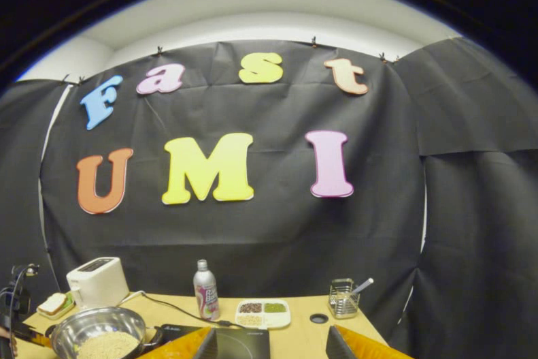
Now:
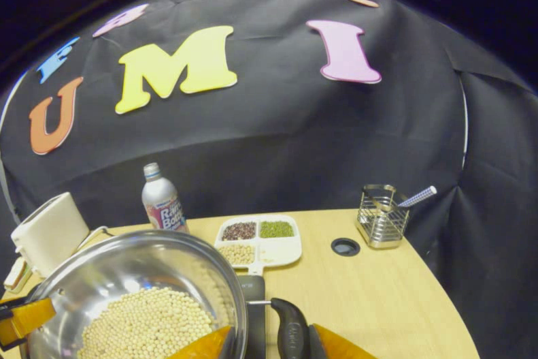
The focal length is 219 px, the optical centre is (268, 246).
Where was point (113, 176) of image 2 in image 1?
[153, 254]
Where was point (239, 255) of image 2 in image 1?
[252, 321]
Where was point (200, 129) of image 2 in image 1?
[225, 232]
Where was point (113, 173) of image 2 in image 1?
[153, 251]
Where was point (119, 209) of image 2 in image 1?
[154, 281]
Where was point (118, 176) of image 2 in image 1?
[157, 254]
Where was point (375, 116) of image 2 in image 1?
[348, 222]
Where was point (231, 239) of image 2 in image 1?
[246, 312]
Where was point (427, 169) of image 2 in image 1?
[389, 260]
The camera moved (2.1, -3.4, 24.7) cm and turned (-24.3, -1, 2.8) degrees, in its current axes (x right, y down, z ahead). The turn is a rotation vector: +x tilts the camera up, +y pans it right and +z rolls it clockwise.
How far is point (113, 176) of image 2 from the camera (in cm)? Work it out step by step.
Same point in image 1: (153, 254)
Lens distortion: too large to triangulate
Estimated depth ≈ 52.4 cm
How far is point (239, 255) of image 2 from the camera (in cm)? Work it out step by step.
Same point in image 1: (252, 321)
Lens distortion: too large to triangulate
Estimated depth ≈ 37.5 cm
